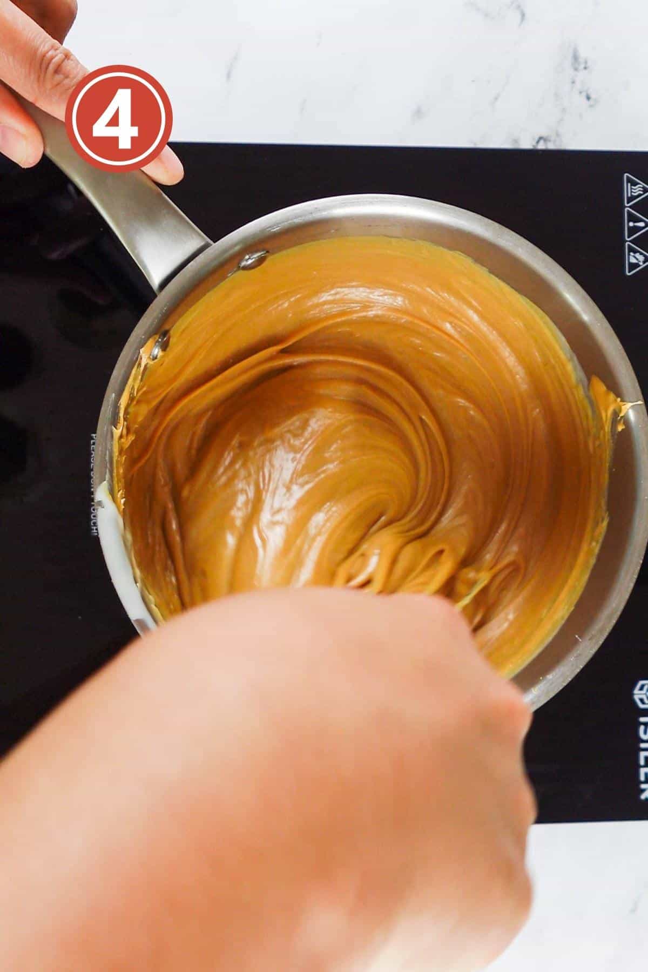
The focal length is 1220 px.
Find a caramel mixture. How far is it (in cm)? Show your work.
Pixel: (366, 443)
Edge pixels: (121, 412), (607, 471)
Apparent size = sqrt((607 - 121)^2 + (471 - 412)^2) = 490 px
Physical size ≈ 16.0 cm
Depth = focal length * physical size / apparent size = 1220 * 16.0 / 490 = 39.8 cm
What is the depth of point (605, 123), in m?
0.427
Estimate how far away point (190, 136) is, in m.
0.415
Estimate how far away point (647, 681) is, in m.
0.415
